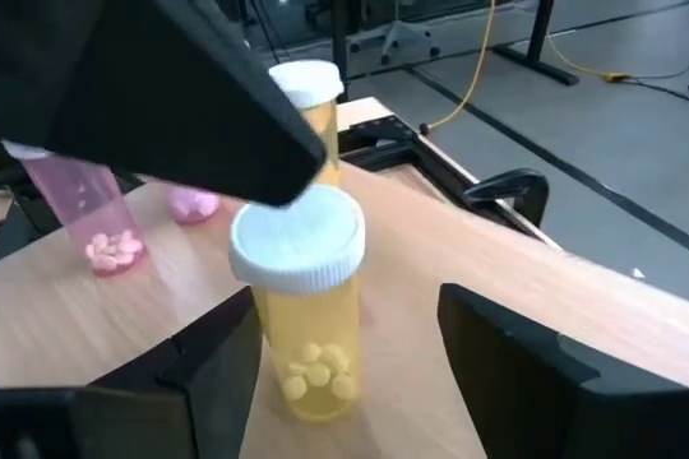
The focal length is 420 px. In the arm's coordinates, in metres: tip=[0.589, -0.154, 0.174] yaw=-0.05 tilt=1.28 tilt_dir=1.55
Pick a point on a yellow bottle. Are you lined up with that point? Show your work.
Yellow bottle: at (299, 313)
Spot straight below the gripper: (361, 356)
Error right in the image ≈ -0.013 m
Error up in the image ≈ -0.018 m, after correcting for the viewing angle (in raw pixels, the point is above the landing spot)
Image right, in the arm's axes = (cos(yaw), sin(yaw)) = (cos(-0.05), sin(-0.05)) = (0.999, -0.050)
Image up, in the arm's axes = (-sin(yaw), cos(yaw)) = (0.050, 0.999)
Move = error right · image right + error up · image up = -0.013 · (0.999, -0.050) + (-0.018) · (0.050, 0.999) = (-0.014, -0.017) m
Goal = tip + move = (0.589, -0.154) + (-0.014, -0.017) = (0.575, -0.171) m
Length of the move = √((-0.014)² + (-0.017)²) = 0.022 m
Lined up (within 0.02 m)? 0.022 ≥ 0.02, so no
